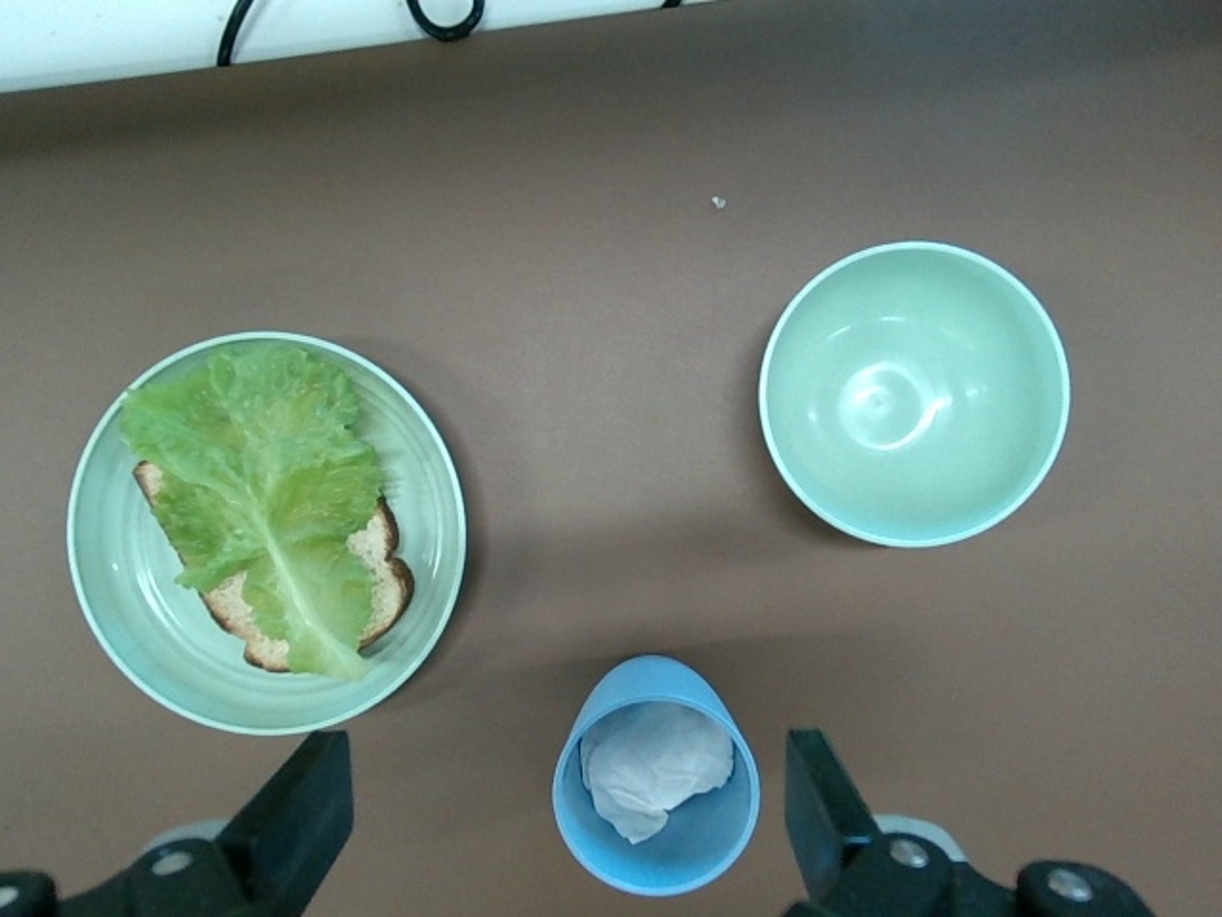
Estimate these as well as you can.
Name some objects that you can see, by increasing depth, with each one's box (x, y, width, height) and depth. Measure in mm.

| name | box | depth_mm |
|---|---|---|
| blue plastic cup | [552, 655, 208, 241] | 314 |
| white crumpled tissue | [580, 701, 153, 143] | 334 |
| green lettuce leaf | [120, 342, 264, 336] | 347 |
| light green bowl | [760, 241, 309, 305] | 364 |
| bread slice | [134, 460, 280, 212] | 369 |
| light green plate | [67, 332, 399, 402] | 374 |

